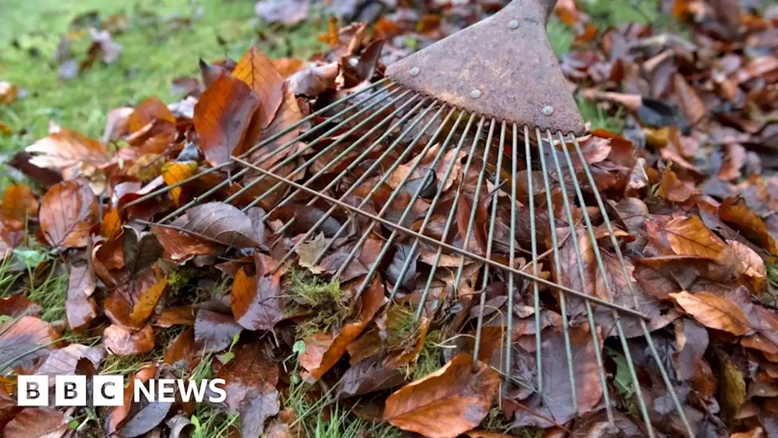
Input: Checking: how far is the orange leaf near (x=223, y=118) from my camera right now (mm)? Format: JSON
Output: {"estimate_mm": 693}
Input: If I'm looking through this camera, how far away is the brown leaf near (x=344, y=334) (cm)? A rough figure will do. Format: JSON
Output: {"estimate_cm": 57}
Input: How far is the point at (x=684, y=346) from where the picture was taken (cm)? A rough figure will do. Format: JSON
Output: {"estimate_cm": 57}
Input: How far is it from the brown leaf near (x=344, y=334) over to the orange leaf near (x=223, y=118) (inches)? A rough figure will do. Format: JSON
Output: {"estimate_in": 9}
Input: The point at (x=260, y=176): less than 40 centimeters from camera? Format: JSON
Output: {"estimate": false}
